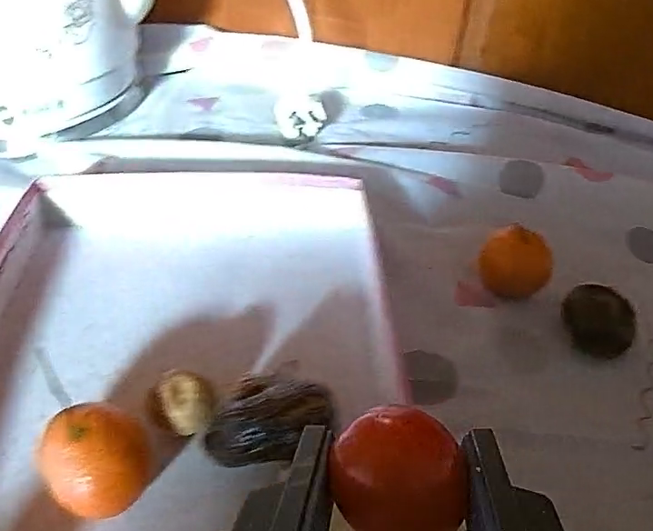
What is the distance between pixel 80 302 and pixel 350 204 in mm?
151

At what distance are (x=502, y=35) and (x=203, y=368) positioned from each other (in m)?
0.401

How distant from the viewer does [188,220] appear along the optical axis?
0.995 ft

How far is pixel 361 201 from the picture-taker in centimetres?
29.0

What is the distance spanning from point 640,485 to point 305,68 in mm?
401

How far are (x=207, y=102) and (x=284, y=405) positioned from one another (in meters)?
0.320

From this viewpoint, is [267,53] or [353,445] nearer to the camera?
[353,445]

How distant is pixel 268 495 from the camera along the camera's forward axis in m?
0.096

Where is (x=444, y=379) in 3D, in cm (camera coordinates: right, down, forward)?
(5.2, 5.1, 24.1)

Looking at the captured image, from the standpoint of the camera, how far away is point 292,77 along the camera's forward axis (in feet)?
1.520

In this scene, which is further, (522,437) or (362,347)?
(362,347)

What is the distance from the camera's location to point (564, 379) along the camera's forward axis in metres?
0.249

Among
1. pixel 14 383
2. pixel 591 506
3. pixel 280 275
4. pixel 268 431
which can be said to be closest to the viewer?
pixel 268 431

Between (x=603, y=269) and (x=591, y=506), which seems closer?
(x=591, y=506)

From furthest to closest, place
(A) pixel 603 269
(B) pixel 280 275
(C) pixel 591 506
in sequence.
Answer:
1. (A) pixel 603 269
2. (B) pixel 280 275
3. (C) pixel 591 506

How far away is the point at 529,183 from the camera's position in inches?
14.30

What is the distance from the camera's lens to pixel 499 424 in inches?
8.86

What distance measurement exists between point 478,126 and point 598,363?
0.238 m

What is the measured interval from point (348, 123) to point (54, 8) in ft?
0.782

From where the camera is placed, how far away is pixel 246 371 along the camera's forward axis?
0.234 m

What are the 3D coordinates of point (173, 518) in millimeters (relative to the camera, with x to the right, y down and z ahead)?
(-57, 89, 180)

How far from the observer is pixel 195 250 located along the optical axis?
0.951 feet

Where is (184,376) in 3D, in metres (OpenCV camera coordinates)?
(-0.053, 0.040, 0.198)
